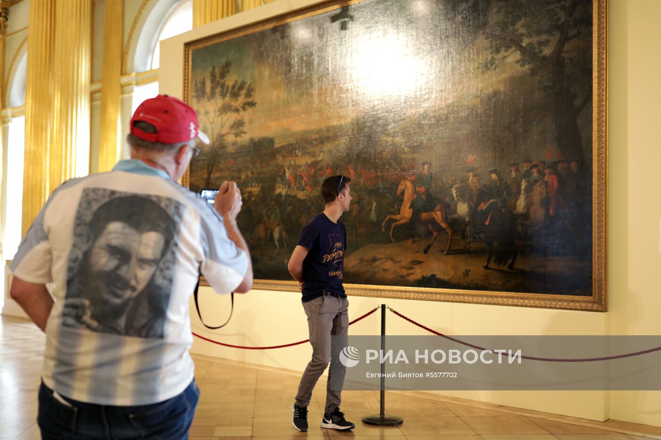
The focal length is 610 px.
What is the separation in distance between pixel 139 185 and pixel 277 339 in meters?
7.39

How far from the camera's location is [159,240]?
6.25ft

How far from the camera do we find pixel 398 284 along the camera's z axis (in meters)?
7.84

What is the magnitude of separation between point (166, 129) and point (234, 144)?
808 centimetres

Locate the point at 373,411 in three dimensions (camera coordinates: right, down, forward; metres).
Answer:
(0.46, 2.05, 6.59)

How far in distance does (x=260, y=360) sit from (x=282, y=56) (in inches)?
184

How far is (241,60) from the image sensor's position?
33.0ft

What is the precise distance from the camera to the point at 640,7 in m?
6.23

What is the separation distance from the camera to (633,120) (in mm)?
6195

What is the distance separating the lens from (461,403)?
702 cm

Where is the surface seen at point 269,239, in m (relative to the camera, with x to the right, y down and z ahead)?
(-0.94, 0.30, 9.47)

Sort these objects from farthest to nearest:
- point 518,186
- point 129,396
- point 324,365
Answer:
point 518,186 → point 324,365 → point 129,396

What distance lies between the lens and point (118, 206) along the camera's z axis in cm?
191

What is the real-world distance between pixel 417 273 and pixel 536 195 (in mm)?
1761

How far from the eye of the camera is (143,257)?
1881 mm

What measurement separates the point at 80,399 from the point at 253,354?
769cm

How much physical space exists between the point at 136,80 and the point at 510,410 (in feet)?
40.4

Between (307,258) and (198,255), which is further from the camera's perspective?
(307,258)

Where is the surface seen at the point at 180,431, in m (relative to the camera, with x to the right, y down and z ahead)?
(-0.49, 0.69, 2.00)

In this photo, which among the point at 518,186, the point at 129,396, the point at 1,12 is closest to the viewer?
the point at 129,396

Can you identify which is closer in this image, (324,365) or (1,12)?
(324,365)

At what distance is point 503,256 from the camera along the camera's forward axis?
6969 millimetres

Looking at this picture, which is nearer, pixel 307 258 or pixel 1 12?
pixel 307 258
